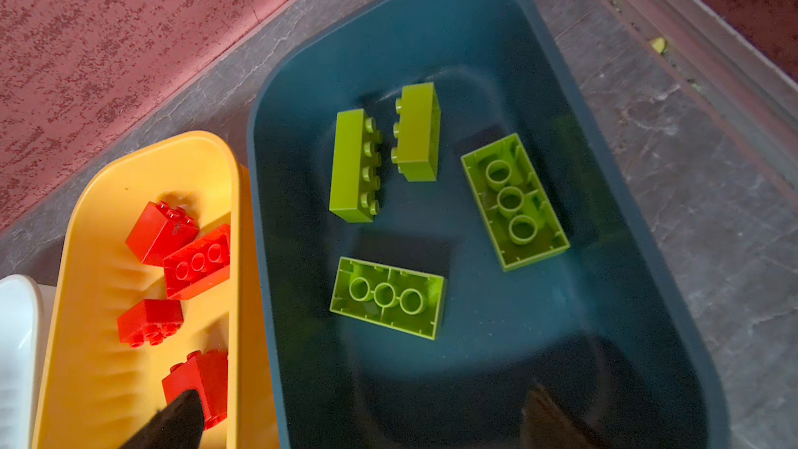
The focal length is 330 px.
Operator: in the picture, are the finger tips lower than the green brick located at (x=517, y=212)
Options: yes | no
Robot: yes
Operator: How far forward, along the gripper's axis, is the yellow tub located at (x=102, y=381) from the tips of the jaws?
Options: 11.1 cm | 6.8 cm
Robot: 11.1 cm
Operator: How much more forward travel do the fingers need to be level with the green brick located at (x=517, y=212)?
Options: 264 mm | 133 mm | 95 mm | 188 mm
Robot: 95 mm
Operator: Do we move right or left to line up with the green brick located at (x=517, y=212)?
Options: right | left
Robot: right
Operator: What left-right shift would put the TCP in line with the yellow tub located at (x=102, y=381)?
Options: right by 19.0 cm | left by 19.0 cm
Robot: left by 19.0 cm
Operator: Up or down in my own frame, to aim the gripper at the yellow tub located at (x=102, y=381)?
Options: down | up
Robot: down
